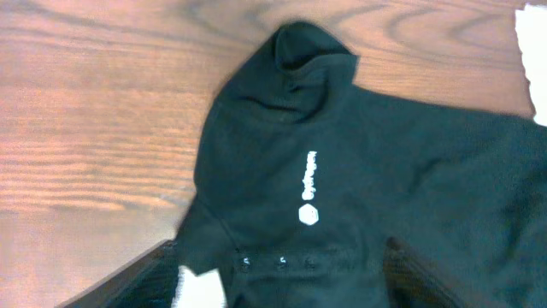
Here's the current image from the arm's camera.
How much do the fingers need to go left or right to get in line with the black fabric located at x=430, y=174, in centimetres? Answer in JSON. Positive means right. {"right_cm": 21.8}
How far ahead of your fingertips is the black fabric located at x=430, y=174, counting only the way the gripper faces, in centimetres? Answer in JSON. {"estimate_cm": 26.7}
